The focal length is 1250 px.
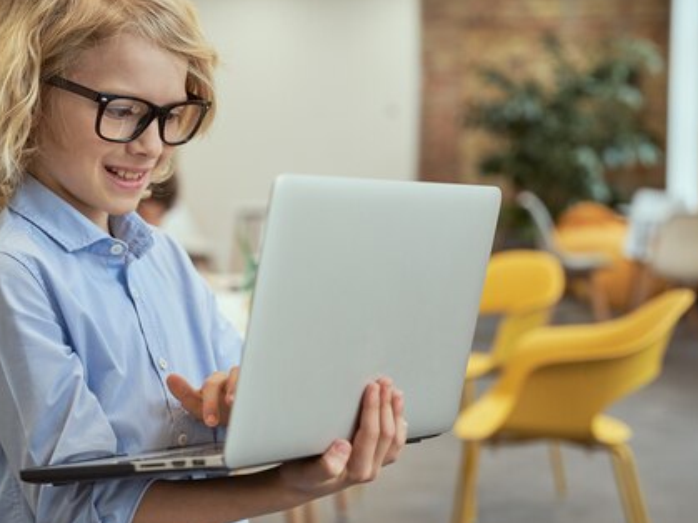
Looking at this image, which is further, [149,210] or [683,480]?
[683,480]

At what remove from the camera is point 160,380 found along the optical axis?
4.18ft

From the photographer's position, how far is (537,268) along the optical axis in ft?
14.8

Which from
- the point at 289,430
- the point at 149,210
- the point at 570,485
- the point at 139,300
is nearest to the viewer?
the point at 289,430

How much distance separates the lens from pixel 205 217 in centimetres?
1022

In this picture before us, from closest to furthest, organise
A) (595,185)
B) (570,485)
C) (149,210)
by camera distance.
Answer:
(149,210), (570,485), (595,185)

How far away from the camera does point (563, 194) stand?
10.5 m

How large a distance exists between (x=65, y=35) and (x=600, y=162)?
9.69 metres

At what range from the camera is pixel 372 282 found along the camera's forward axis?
3.81 ft

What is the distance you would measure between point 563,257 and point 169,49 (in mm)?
7519

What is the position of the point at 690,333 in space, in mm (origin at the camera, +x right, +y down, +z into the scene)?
(2211, 471, 8220)

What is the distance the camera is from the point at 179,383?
1254mm

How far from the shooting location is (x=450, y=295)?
1.28m

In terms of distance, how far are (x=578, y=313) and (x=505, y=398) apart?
5.54 meters

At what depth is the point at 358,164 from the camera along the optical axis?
10023 millimetres

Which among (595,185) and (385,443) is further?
(595,185)

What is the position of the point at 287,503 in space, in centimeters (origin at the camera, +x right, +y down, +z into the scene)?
(-6, 23, 119)

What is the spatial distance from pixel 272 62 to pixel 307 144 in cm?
72

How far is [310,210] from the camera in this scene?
1067 mm

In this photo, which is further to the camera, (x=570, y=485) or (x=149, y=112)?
(x=570, y=485)

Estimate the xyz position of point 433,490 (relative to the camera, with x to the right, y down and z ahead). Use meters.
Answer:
(0.31, 0.84, 4.60)

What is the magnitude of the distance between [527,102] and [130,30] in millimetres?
9443

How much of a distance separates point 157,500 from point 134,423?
0.09 meters
